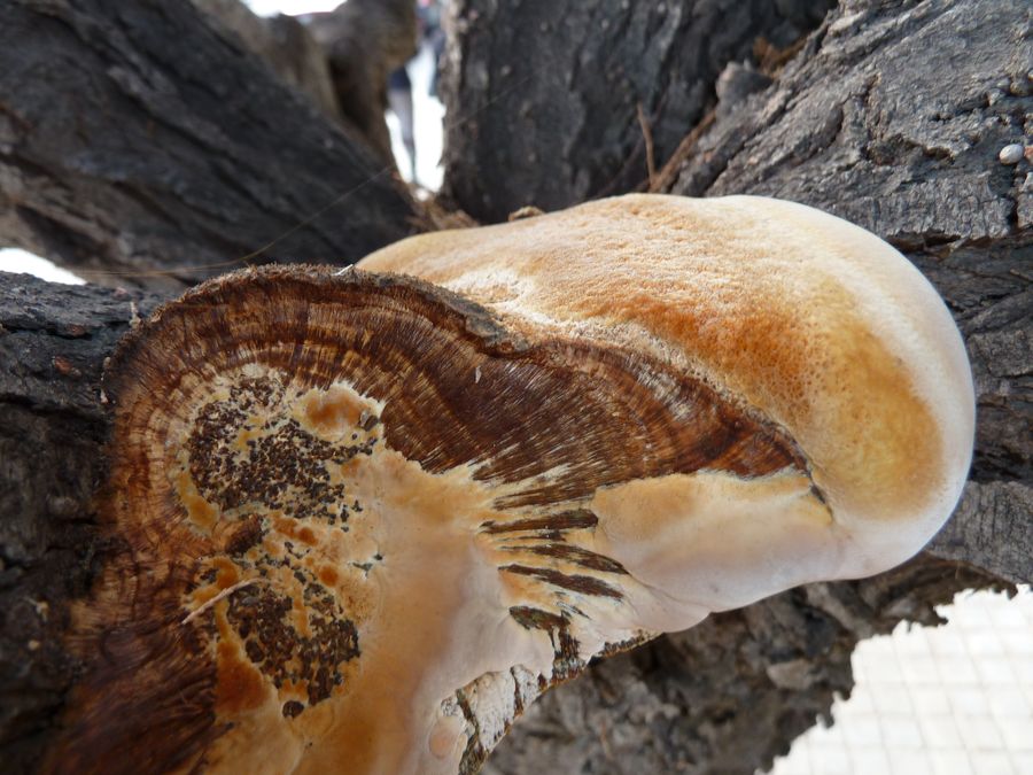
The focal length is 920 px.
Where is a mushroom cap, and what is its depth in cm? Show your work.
Position in the image: (750, 336)
Edge pixels: (391, 245), (970, 442)
Size in the image = √((970 - 391)² + (442 - 245)²) = 612 px
Physical size ≈ 14.0 cm
Distance = focal length × physical size / size in the image = 920 × 14.0 / 612 = 21.0 cm
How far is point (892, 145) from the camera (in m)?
0.280
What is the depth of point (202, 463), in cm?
21.5
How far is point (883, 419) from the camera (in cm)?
20.1
